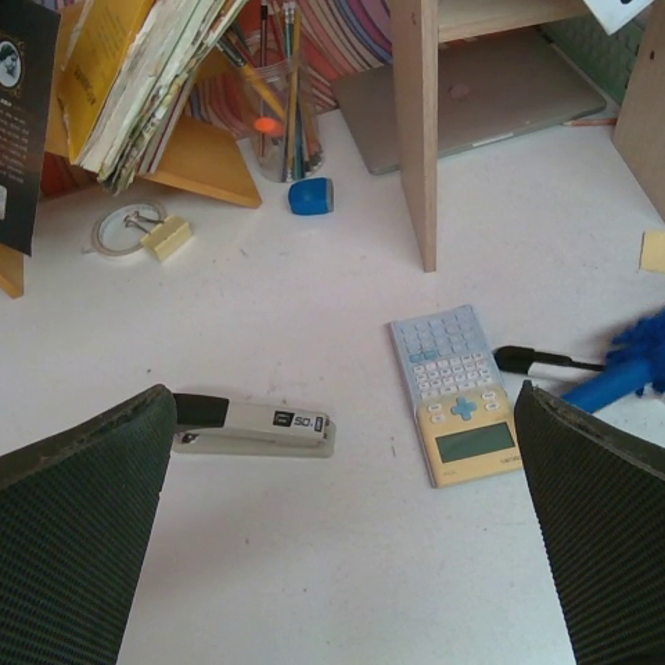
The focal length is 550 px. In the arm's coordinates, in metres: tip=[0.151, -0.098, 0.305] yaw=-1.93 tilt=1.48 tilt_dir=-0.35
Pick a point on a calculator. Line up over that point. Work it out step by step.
Calculator: at (463, 412)
Where the gripper would land: (400, 589)
Gap right in the image ~ 0.061 m
Gap up in the image ~ 0.132 m
Image right, in the arm's axes = (cos(yaw), sin(yaw)) = (cos(-1.93), sin(-1.93)) = (-0.352, -0.936)
Image up, in the arm's axes = (-sin(yaw), cos(yaw)) = (0.936, -0.352)
Move = gap right * image right + gap up * image up = 0.061 * (-0.352, -0.936) + 0.132 * (0.936, -0.352) = (0.102, -0.104) m
Goal = tip + move = (0.151, -0.098) + (0.102, -0.104) = (0.253, -0.202) m
Distance to move = sqrt(0.102**2 + (-0.104)**2) = 0.146 m
Already lined up (within 0.02 m)? 0.146 >= 0.02, so no
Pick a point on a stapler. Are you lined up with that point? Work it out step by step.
Stapler: at (219, 426)
Where the gripper would land: (400, 589)
Gap right in the image ~ -0.136 m
Gap up in the image ~ 0.117 m
Image right, in the arm's axes = (cos(yaw), sin(yaw)) = (cos(-1.93), sin(-1.93)) = (-0.352, -0.936)
Image up, in the arm's axes = (-sin(yaw), cos(yaw)) = (0.936, -0.352)
Move = gap right * image right + gap up * image up = -0.136 * (-0.352, -0.936) + 0.117 * (0.936, -0.352) = (0.157, 0.086) m
Goal = tip + move = (0.151, -0.098) + (0.157, 0.086) = (0.308, -0.012) m
Distance to move = sqrt(0.157**2 + 0.086**2) = 0.179 m
Lined up (within 0.02 m)? 0.179 >= 0.02, so no
